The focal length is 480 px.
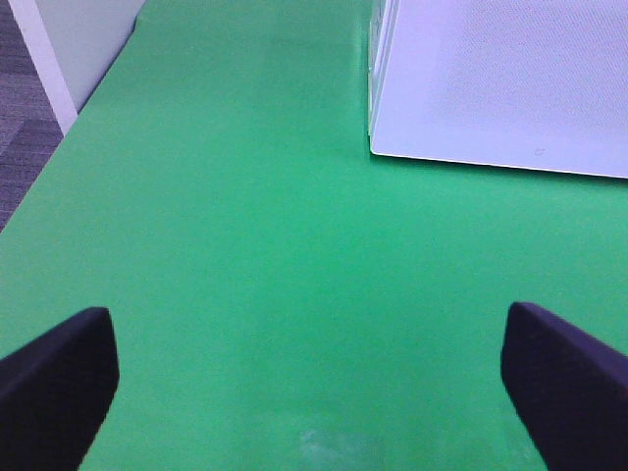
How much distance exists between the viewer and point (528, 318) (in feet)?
0.362

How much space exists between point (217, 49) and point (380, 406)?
558mm

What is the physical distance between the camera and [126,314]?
414 mm

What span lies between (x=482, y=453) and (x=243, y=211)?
11.81 inches

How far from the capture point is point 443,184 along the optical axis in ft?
1.771

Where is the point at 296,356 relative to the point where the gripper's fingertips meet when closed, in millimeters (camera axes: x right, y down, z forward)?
(-12, 84, 272)

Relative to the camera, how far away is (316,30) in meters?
0.771

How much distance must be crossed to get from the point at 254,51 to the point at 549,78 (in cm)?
41.7

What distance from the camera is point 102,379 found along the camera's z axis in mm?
112

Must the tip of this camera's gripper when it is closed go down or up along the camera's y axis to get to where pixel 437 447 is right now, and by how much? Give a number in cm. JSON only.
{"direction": "down", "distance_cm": 13.5}

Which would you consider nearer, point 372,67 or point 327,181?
point 327,181

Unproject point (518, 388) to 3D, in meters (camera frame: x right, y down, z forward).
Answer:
(0.049, 0.041, 0.116)

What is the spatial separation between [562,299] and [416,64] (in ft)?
0.832

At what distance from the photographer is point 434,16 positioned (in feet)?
1.389

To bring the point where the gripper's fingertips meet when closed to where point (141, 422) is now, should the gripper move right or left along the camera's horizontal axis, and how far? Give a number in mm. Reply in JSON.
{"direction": "left", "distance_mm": 124}

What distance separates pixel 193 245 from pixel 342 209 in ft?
0.513

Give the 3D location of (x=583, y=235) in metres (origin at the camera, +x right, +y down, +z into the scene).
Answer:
(0.275, 0.022, 0.496)

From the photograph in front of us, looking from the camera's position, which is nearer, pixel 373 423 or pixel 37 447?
pixel 37 447

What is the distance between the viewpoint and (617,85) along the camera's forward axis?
469mm

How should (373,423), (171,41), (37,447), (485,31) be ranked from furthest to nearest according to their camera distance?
(171,41) → (485,31) → (373,423) → (37,447)

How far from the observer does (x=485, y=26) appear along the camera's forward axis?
1.410 ft

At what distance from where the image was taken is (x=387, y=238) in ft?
1.584

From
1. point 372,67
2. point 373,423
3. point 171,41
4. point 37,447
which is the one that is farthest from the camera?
point 171,41

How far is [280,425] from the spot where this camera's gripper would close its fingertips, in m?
0.266

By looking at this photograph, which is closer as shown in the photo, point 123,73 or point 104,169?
point 104,169

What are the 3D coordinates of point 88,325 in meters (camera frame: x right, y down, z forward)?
(-0.049, 0.024, 0.106)

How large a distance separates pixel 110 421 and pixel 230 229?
0.648ft
